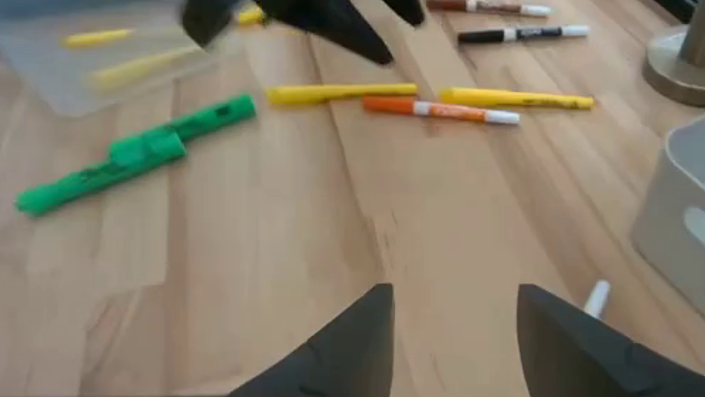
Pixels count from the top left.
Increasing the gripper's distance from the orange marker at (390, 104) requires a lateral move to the right.
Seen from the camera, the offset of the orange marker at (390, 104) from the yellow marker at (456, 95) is 5.8 centimeters left, 0.9 centimeters down and 0.5 centimeters back.
